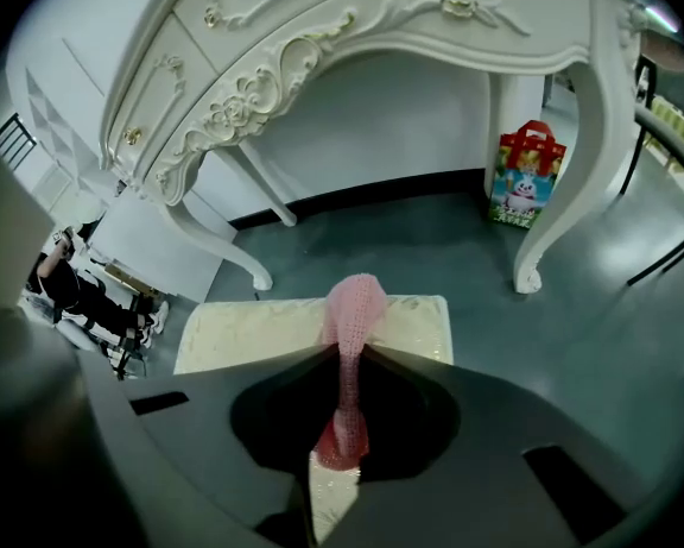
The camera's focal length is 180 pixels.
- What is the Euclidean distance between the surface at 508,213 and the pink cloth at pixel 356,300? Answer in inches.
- The Euclidean distance from the surface at 508,213 to the pink cloth at pixel 356,300 measures 25.8 in.
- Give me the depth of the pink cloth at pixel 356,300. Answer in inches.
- The z-distance from the camera to the pink cloth at pixel 356,300 is 4.3 in.
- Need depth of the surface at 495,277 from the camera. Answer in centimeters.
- The surface at 495,277 has a depth from the camera of 44.0 cm.
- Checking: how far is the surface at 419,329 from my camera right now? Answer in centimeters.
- The camera is separated from the surface at 419,329 by 11.1 cm.
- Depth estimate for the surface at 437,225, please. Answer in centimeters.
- The depth of the surface at 437,225 is 60.0 cm.
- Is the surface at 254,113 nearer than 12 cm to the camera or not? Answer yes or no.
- no
